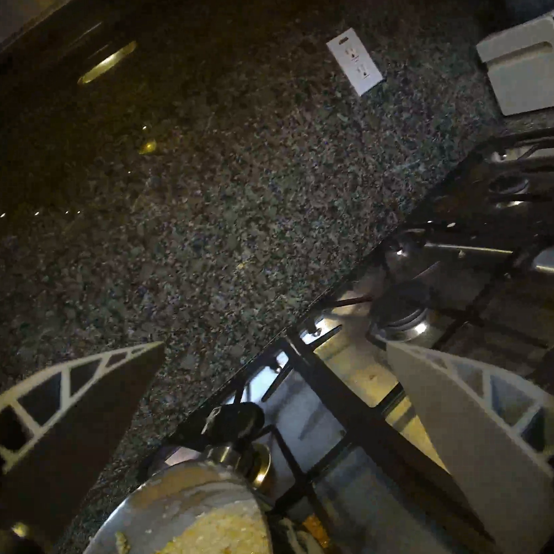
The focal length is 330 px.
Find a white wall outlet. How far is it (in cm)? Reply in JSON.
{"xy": [347, 48], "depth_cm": 55.7}
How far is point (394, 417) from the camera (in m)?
0.31
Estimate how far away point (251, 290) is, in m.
0.56
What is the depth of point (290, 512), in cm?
28.6
